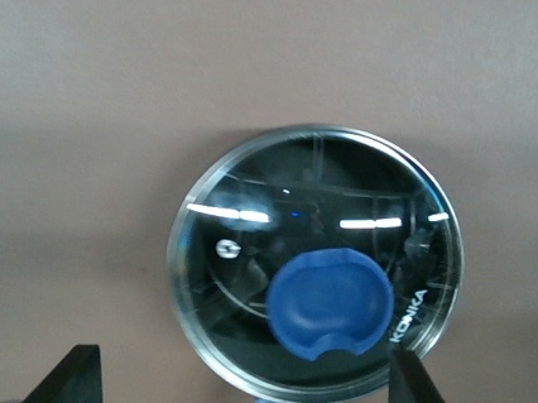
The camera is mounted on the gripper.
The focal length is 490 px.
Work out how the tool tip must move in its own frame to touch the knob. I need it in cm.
3.8 cm right, 0.0 cm up and 7.7 cm forward
